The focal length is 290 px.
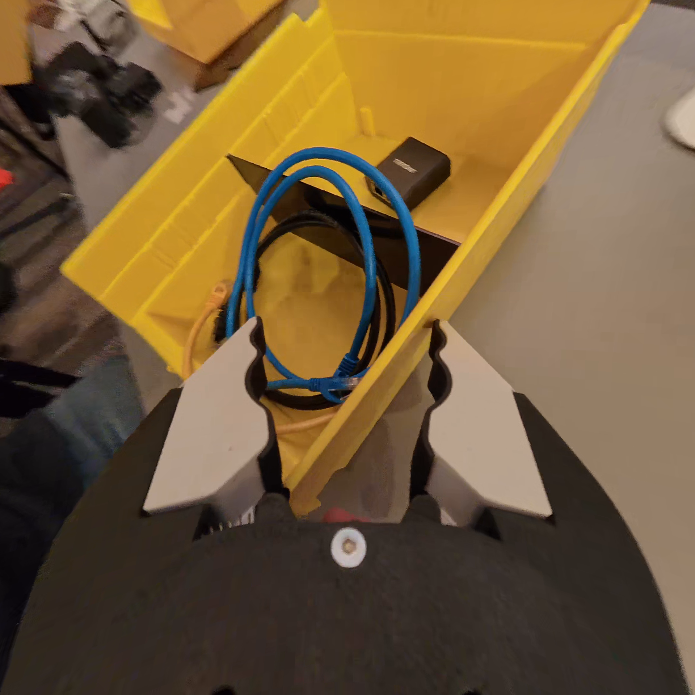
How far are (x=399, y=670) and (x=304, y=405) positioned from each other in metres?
0.150

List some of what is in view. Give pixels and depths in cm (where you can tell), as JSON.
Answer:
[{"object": "small black switch", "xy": [413, 171], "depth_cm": 22.9}, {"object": "yellow cord", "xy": [216, 297]}, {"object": "black divider", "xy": [425, 256]}, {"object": "yellow bin", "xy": [508, 210]}, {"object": "coiled blue ethernet cord", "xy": [259, 233]}, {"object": "black cord", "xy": [389, 300]}]

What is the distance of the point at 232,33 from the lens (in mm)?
472

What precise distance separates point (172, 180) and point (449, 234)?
200 millimetres

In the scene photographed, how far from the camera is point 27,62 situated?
21.2cm

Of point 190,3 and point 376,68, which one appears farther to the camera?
point 190,3

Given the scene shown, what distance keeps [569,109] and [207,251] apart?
233 millimetres

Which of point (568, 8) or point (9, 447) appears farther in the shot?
point (9, 447)

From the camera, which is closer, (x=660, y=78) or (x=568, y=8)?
(x=568, y=8)

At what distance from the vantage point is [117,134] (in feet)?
1.542

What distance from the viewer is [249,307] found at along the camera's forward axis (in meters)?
0.199

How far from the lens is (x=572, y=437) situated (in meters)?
0.166

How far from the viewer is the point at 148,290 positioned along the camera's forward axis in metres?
0.216

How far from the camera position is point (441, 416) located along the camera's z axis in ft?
0.262

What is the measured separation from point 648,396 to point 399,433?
0.457ft

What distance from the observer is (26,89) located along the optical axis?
1.115 m

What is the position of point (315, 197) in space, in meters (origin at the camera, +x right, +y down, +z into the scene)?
(-0.022, -0.101, 0.196)

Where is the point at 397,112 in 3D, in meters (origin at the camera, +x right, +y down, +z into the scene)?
(0.043, -0.199, 0.248)
